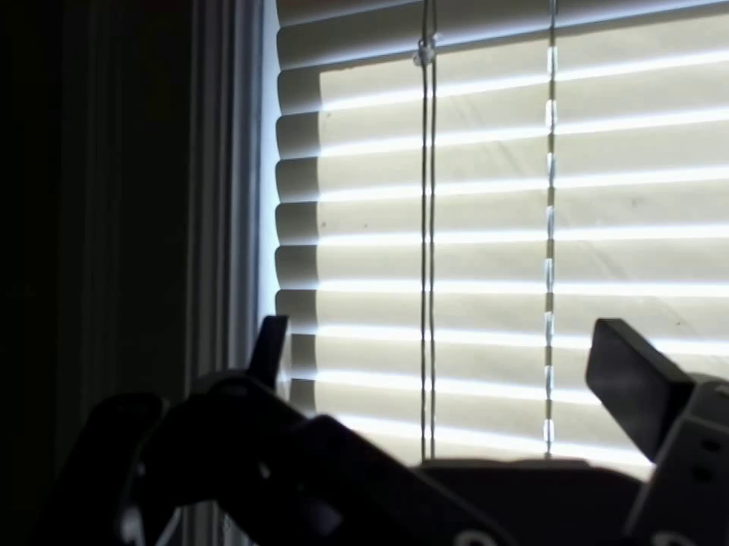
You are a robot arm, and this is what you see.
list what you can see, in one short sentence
there are window blinds with hanging cords, a window frame, a dark wall area and dark gripper parts.
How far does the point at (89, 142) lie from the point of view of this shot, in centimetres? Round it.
28
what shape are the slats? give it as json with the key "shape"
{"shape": "long thin strips"}
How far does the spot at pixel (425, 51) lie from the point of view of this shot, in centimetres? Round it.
25
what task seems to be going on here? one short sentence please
no clear task is visible, the gripper is just facing a window.
